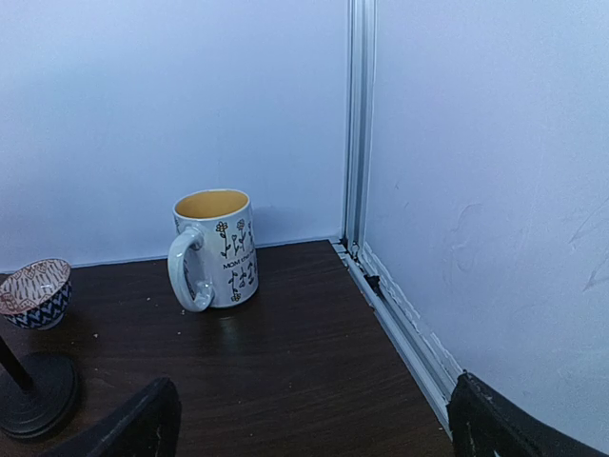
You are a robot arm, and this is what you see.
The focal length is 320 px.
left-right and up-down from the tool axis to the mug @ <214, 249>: 9.8 cm left and 6.3 cm down.
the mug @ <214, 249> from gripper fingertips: 24.9 cm.
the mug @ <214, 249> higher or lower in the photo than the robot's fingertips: Higher.
